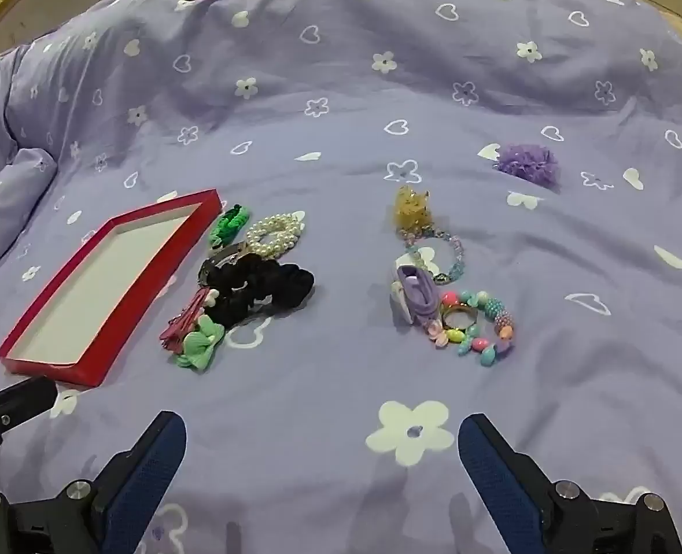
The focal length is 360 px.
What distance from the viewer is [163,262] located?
0.322 m

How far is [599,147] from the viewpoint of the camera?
0.436 metres

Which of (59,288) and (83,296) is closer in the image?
(83,296)

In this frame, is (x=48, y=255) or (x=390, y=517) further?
(x=48, y=255)

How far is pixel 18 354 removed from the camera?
0.267 meters

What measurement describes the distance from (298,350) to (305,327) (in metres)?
0.023

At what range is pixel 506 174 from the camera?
0.373 metres

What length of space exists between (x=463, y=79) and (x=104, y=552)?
2.105 ft

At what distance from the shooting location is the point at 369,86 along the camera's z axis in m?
0.554

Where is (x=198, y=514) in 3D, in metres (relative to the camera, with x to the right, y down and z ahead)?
(-0.064, 0.106, 0.125)

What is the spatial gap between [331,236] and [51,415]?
281 millimetres

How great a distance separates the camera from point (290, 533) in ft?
0.388

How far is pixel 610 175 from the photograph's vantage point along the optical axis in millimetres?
422

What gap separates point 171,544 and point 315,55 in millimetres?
687

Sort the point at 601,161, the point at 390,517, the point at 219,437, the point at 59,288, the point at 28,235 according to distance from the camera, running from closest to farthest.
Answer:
1. the point at 390,517
2. the point at 219,437
3. the point at 59,288
4. the point at 601,161
5. the point at 28,235

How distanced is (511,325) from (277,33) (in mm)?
634

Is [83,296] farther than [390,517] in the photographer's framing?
Yes

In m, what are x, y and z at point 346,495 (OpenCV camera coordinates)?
(0.004, 0.091, 0.130)

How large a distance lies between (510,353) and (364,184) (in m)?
0.276

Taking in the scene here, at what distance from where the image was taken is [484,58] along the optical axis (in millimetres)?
472

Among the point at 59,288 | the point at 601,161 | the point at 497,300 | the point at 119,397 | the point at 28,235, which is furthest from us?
the point at 28,235

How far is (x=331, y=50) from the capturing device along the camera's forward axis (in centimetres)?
54.9

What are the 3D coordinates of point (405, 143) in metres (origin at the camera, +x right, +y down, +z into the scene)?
(0.095, -0.197, 0.494)
